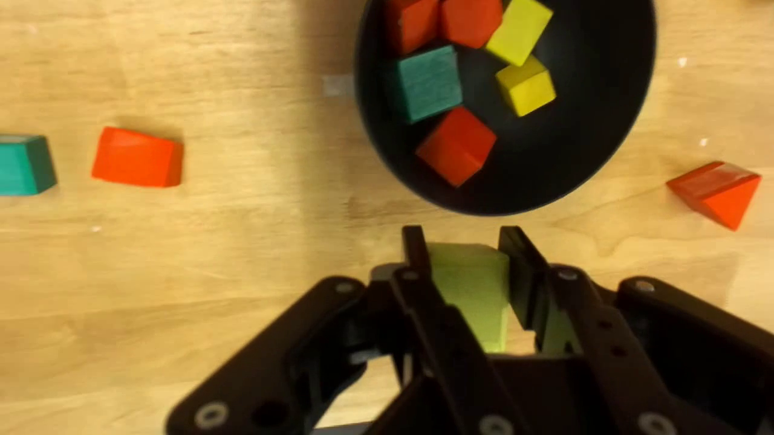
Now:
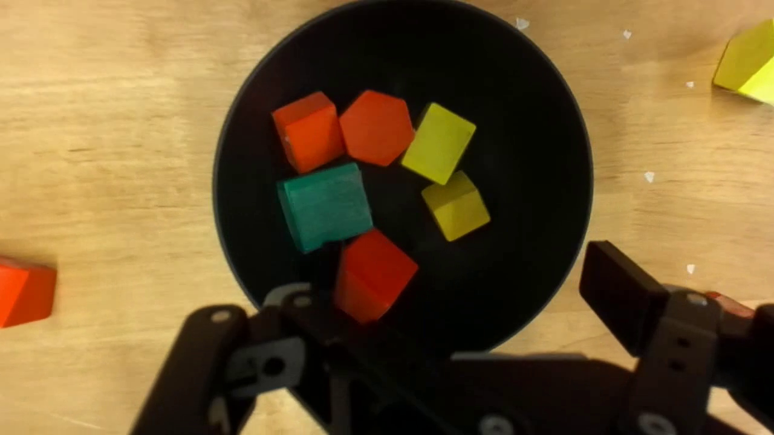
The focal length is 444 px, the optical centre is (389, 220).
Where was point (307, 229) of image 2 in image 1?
[414, 102]
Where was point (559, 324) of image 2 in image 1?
[595, 189]
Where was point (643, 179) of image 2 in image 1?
[676, 63]
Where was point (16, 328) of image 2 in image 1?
[150, 195]
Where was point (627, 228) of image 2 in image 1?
[658, 107]
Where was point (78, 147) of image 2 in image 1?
[199, 30]
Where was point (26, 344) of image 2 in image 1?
[160, 208]
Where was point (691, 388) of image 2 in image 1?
on the gripper
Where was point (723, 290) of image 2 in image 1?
[727, 159]
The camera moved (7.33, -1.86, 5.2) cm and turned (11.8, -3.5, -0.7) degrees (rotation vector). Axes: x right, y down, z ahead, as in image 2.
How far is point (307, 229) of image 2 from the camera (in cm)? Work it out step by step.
In image 1: (414, 102)
Lens distortion: small
Without the rotation = (414, 102) rotated by (-11.8, 3.5, 0.7) degrees = (441, 196)
Disparity in x = 441 - 307 = 134 px
Pixels from centre = 441 - 389 = 52 px
Depth = (focal length · move right - pixels from centre · move ahead) / disparity = (444 · 7.33 - 52 · 5.2) / 134 = (3254.52 - 270.4) / 134 = 2984.12 / 134 = 22.3 cm
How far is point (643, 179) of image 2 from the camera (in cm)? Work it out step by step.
In image 1: (676, 63)
Lens distortion: small
Without the rotation = (676, 63) rotated by (-11.8, 3.5, 0.7) degrees = (702, 159)
Disparity in x = 702 - 643 = 59 px
Pixels from centre = 702 - 389 = 313 px
Depth = (focal length · move right - pixels from centre · move ahead) / disparity = (444 · 7.33 - 313 · 5.2) / 59 = (3254.52 - 1627.6) / 59 = 1626.92 / 59 = 27.6 cm
